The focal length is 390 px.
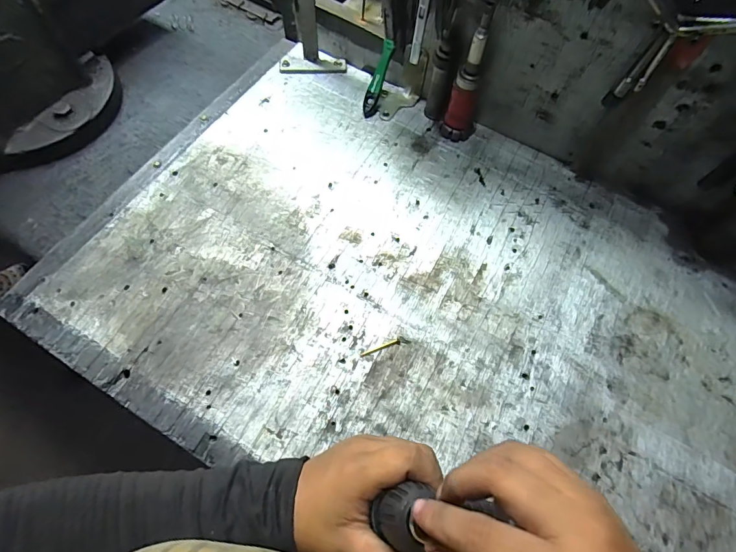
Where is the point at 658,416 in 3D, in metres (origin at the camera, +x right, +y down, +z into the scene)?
(0.328, 0.159, 0.446)

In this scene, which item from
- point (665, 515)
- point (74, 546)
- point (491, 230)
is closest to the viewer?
point (74, 546)

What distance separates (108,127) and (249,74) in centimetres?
22.9

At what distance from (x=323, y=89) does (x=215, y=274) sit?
0.348m

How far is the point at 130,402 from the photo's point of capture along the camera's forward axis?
16.49 inches

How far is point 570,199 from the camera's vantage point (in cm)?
56.1

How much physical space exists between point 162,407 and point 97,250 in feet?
0.724

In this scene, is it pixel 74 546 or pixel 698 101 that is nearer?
pixel 74 546

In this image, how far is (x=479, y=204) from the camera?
1.806 ft

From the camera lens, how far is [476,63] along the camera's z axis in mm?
492

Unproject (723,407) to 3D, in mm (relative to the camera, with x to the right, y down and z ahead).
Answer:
(410, 151, 455)

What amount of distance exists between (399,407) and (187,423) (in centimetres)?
22.5

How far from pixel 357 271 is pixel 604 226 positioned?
35.1cm

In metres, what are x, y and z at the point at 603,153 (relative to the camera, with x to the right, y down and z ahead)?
(0.319, -0.166, 0.534)

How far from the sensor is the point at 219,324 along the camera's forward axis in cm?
46.0

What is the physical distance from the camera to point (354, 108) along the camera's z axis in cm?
61.4

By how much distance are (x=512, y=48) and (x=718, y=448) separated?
0.522m

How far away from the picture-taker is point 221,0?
0.740 metres

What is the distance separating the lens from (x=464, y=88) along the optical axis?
1.732ft

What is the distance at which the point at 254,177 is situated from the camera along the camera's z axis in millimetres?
547

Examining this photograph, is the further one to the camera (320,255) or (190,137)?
(190,137)

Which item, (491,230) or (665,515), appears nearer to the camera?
(665,515)

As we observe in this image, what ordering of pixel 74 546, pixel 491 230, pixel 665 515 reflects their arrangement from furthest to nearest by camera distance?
pixel 491 230 > pixel 665 515 > pixel 74 546
